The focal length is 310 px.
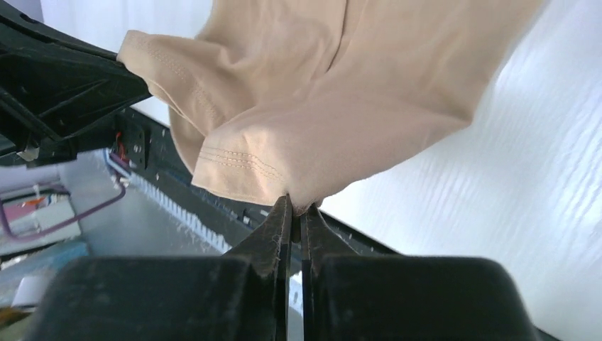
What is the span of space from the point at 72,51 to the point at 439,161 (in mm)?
259

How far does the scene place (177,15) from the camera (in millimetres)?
339

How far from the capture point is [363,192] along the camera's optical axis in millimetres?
261

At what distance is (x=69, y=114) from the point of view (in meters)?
0.22

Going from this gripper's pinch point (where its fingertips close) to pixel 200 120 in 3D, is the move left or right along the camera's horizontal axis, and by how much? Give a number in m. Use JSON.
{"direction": "left", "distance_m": 0.070}

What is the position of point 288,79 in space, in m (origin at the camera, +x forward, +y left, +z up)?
(0.242, 0.011, 0.073)

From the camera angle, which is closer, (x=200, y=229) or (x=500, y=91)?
(x=500, y=91)

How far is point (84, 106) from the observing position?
0.22 m

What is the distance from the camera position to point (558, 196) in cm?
18.3

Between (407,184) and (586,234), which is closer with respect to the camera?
(586,234)

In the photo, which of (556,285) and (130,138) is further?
(130,138)

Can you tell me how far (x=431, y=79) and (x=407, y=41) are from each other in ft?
0.10

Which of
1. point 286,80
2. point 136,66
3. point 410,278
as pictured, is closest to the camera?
point 410,278

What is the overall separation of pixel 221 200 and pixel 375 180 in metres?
0.21

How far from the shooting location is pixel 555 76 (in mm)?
169

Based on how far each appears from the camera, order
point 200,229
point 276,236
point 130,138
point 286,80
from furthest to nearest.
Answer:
point 130,138 > point 200,229 > point 286,80 > point 276,236

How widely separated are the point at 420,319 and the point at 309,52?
23.2 cm

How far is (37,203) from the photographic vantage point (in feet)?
2.34

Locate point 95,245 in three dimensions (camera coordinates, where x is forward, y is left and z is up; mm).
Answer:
(707, 482, -171)

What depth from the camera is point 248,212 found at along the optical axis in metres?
0.36

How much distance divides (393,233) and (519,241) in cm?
8.7

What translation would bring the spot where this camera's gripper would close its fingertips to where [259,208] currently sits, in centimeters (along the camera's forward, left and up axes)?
(19.3, 4.5, -2.4)

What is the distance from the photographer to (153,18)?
1.201 feet

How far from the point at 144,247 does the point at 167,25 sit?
381mm

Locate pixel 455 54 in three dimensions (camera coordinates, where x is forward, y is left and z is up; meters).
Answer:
(0.190, -0.095, 0.073)

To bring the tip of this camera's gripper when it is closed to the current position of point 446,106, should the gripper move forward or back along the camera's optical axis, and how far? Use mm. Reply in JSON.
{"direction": "forward", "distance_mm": 50}

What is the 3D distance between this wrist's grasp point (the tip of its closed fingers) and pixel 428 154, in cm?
12.2
